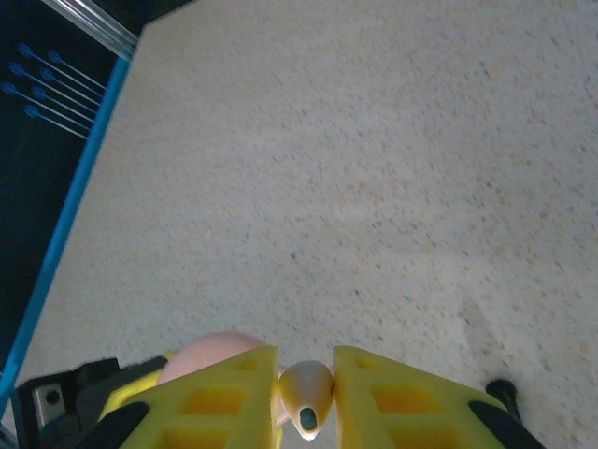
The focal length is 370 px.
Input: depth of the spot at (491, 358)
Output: ~22.4cm
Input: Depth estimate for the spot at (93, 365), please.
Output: ~18.0cm
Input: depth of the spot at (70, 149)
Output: ~67.4cm
